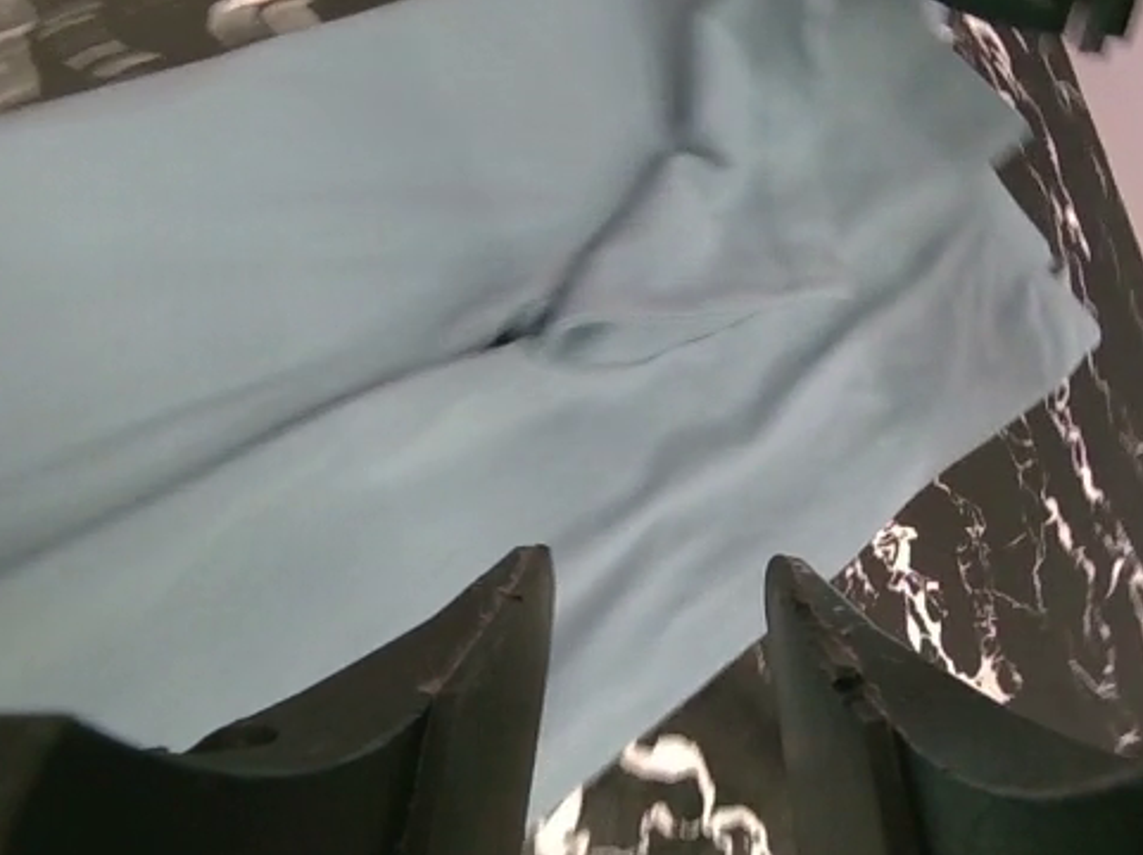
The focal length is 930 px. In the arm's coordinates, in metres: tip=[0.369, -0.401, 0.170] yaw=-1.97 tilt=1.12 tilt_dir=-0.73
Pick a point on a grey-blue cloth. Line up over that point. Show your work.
Grey-blue cloth: at (226, 433)
Going straight down, the gripper lands at: (376, 585)
Offset right in the picture ≈ -0.044 m
Offset up in the picture ≈ 0.040 m
Picture right, in the arm's axes = (cos(yaw), sin(yaw)) = (cos(-1.97), sin(-1.97)) = (-0.389, -0.921)
Picture up, in the arm's axes = (-sin(yaw), cos(yaw)) = (0.921, -0.389)
Move = offset right × picture right + offset up × picture up = -0.044 × (-0.389, -0.921) + 0.040 × (0.921, -0.389) = (0.054, 0.025) m
New position = tip + move = (0.369, -0.401) + (0.054, 0.025) = (0.423, -0.376) m
Length of the move = √(0.054² + 0.025²) = 0.060 m
Already lined up (within 0.02 m)? 0.060 ≥ 0.02, so no
